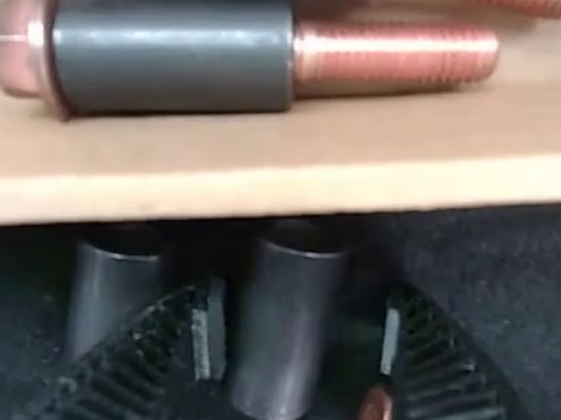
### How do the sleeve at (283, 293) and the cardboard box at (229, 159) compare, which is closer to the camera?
cardboard box

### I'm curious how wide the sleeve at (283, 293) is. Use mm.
17

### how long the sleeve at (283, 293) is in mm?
40

